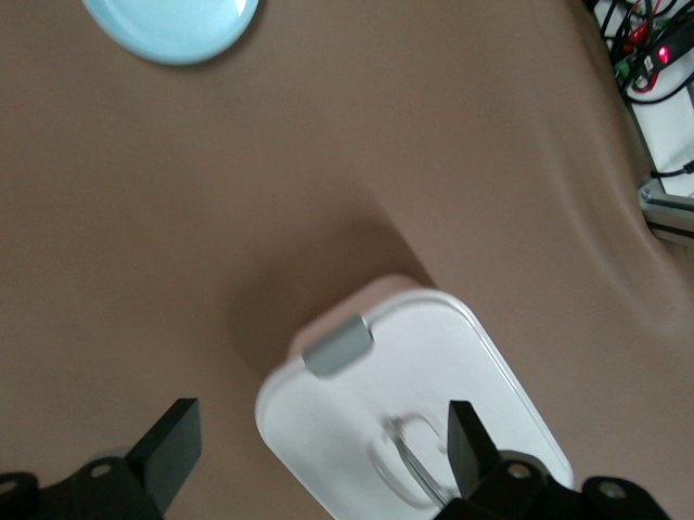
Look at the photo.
Q: In the camera on the hand, the light blue plate at (x=165, y=31) is how much up or down from the gripper center line?
A: Up by 27.8 cm
Q: How far forward of the tool tip is the light blue plate at (x=165, y=31), along the tool axis?
A: Around 29.1 cm
Q: The light blue plate at (x=165, y=31) sideways from the fingers: how far?
A: Left by 18.1 cm
